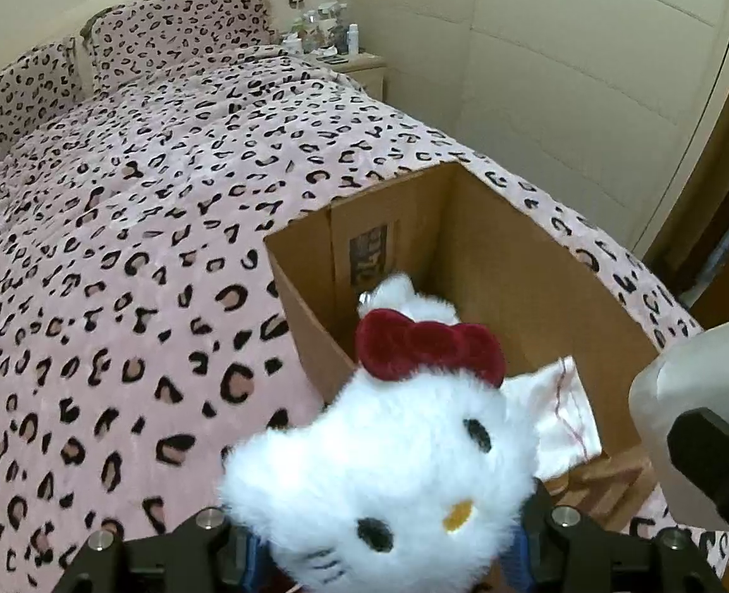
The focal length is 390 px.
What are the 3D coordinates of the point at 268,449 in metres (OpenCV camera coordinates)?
(-0.020, 0.031, 0.074)

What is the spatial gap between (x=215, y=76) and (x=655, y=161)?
4.112 ft

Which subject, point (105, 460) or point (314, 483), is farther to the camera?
point (105, 460)

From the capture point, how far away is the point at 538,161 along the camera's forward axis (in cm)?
109.8

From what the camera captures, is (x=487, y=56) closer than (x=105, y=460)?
No

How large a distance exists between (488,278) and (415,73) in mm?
1423

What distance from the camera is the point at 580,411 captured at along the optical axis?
218mm

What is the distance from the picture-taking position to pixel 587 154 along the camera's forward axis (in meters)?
0.92

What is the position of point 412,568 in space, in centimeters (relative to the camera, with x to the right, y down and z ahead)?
(0.9, 5.1, 6.1)

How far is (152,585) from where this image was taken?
57 millimetres

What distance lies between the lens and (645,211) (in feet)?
2.73

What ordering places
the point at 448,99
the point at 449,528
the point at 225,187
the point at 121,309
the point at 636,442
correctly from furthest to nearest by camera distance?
the point at 448,99, the point at 225,187, the point at 121,309, the point at 636,442, the point at 449,528

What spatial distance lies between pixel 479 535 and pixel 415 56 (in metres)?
1.63

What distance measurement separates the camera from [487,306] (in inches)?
11.81

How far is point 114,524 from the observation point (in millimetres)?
242

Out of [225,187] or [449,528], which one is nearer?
[449,528]

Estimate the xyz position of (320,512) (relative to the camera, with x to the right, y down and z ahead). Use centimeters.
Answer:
(-0.9, 4.0, 6.4)

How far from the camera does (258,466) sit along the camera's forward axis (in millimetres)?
72

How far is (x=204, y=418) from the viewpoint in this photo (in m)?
0.31

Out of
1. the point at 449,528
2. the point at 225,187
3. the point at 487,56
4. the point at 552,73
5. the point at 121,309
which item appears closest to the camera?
the point at 449,528

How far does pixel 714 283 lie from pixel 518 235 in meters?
1.08

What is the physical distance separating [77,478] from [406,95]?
166.1cm
